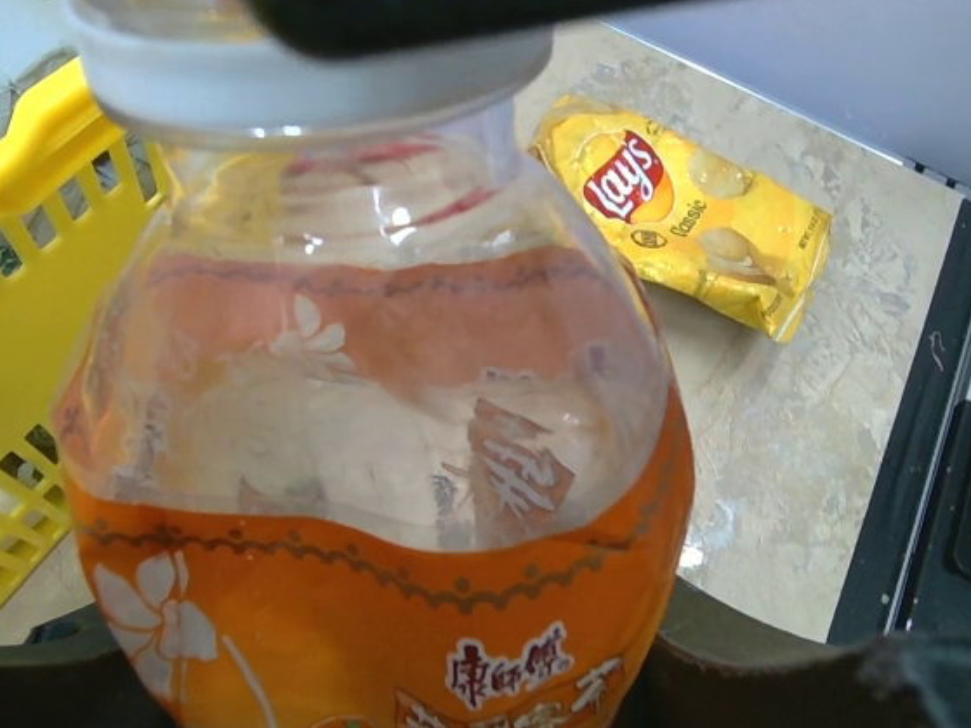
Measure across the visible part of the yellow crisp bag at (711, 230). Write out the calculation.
Real span ≈ 21.8 cm
Endpoints: (536, 143), (814, 282)
Span in pixels = sqrt((814 - 536)^2 + (282 - 143)^2) = 311 px
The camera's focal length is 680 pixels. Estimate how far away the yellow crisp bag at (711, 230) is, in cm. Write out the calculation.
Distance = focal length * real span / span in pixels = 680 * 21.8 / 311 = 47.7 cm
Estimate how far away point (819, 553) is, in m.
0.412
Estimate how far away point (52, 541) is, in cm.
35.9
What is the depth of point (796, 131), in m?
0.583
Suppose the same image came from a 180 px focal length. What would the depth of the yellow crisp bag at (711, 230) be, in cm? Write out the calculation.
Distance = focal length * real span / span in pixels = 180 * 21.8 / 311 = 12.6 cm
